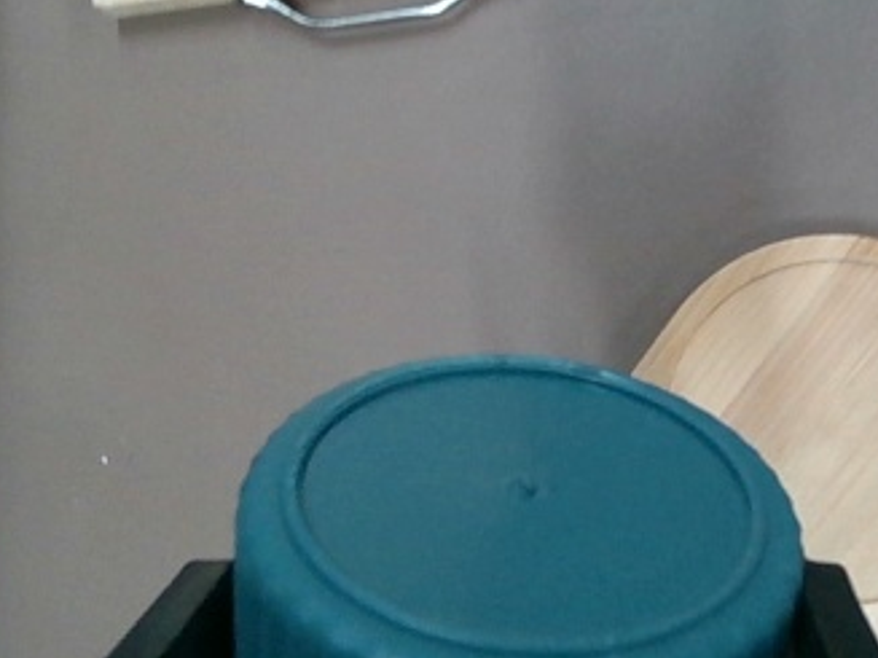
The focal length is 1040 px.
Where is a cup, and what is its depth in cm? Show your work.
Location: (519, 568)
Opposite edges: (237, 616), (790, 616)
Span in the image = 790 - 237 = 553 px
Actual span ≈ 6.6 cm
Distance from the camera = focal length × actual span / span in the image = 1040 × 6.6 / 553 = 12.4 cm
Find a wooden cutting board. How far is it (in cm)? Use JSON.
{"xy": [857, 363], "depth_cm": 36.4}
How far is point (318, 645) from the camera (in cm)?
11.4
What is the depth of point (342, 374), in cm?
41.5
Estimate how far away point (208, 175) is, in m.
0.43
